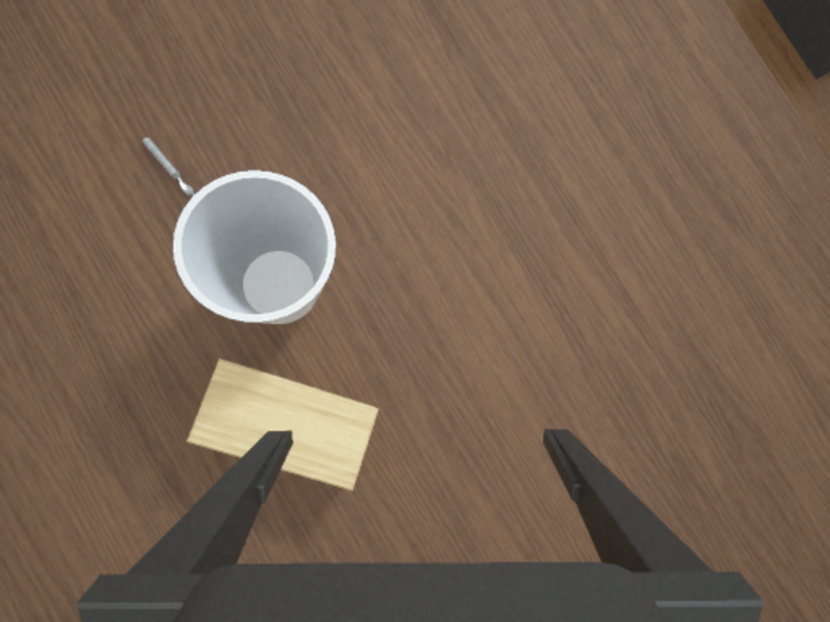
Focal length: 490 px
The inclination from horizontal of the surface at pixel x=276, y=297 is 0°.
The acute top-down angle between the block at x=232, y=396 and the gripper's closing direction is 18°.
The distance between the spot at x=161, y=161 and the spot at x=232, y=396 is 0.149 m.
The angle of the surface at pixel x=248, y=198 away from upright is 7°.
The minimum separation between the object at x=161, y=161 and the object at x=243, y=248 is 0.031 m.
